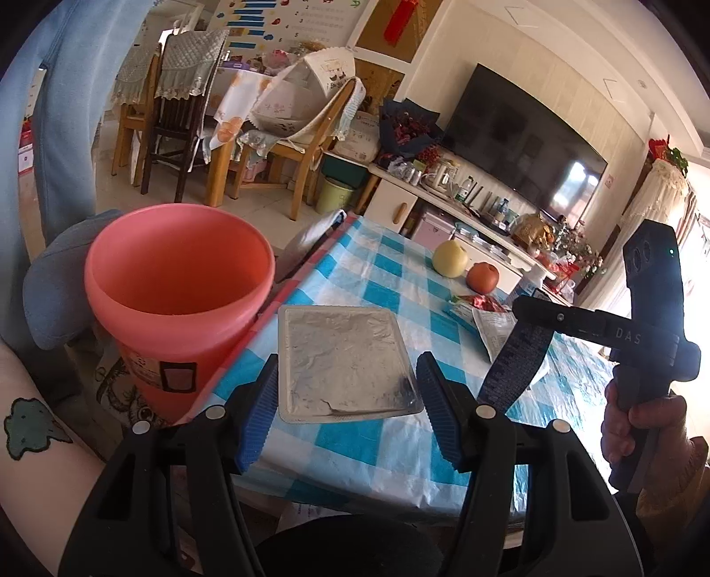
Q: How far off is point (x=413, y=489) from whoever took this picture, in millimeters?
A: Roughly 183 millimeters from the viewpoint.
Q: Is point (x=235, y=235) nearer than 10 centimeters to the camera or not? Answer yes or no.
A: No.
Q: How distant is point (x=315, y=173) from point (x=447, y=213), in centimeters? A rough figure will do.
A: Around 91 centimeters.
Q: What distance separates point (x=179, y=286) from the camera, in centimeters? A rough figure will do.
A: 34 centimeters.
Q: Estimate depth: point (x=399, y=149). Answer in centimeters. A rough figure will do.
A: Roughly 146 centimeters.
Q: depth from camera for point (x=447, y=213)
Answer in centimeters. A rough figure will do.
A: Approximately 165 centimeters.
